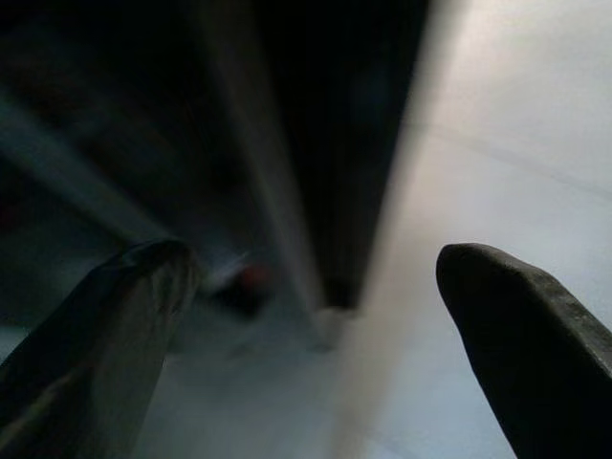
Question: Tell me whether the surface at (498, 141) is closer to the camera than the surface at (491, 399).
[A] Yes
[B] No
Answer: B

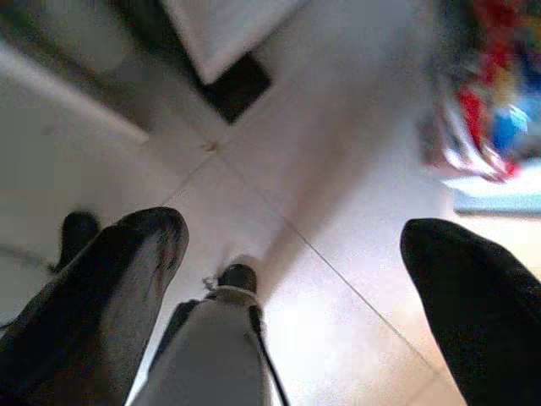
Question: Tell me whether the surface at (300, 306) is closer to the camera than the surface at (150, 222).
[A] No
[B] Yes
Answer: A

